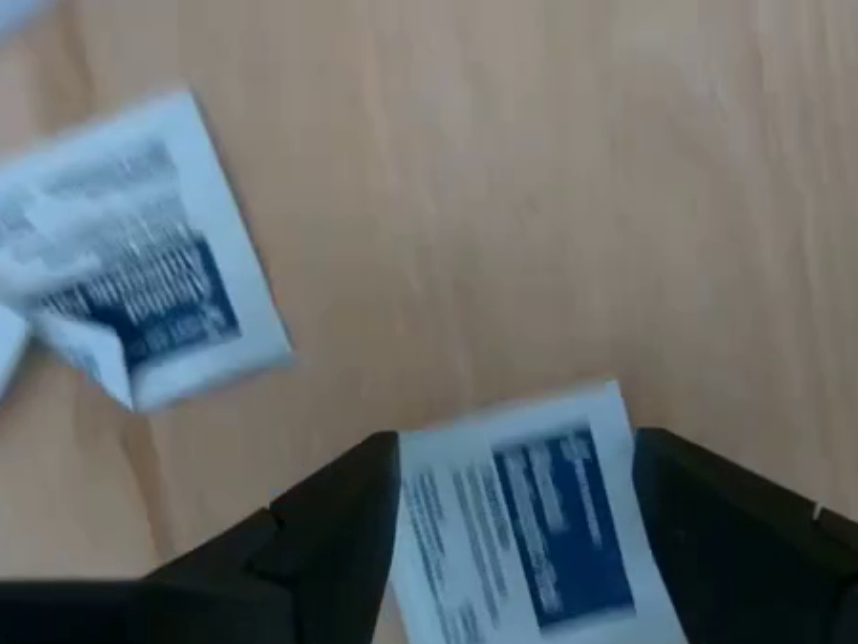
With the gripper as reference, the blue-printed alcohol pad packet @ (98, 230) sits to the left.
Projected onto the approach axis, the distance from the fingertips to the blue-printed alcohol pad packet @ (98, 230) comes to 0.5 inches.
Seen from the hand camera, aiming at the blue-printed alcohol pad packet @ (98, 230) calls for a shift up.
